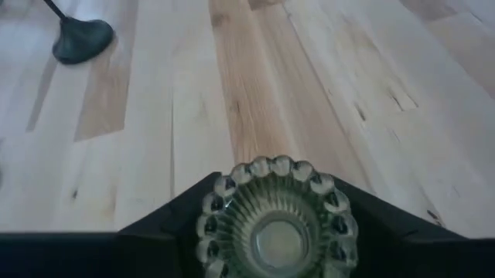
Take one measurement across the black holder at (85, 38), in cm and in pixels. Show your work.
Physical span ≈ 5.1 cm
Edge pixels: (61, 63), (78, 20)
Span in pixels = √((78 − 61)² + (63 − 20)²) = 46 px
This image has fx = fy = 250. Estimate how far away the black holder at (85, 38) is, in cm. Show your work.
Depth = focal length × physical span / span in pixels = 250 × 5.1 / 46 = 27.7 cm
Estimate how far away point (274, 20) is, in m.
0.250
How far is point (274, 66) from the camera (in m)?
0.216
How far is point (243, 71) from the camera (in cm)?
22.0
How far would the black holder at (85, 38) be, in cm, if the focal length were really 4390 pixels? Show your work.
Depth = focal length × physical span / span in pixels = 4390 × 5.1 / 46 = 486.7 cm
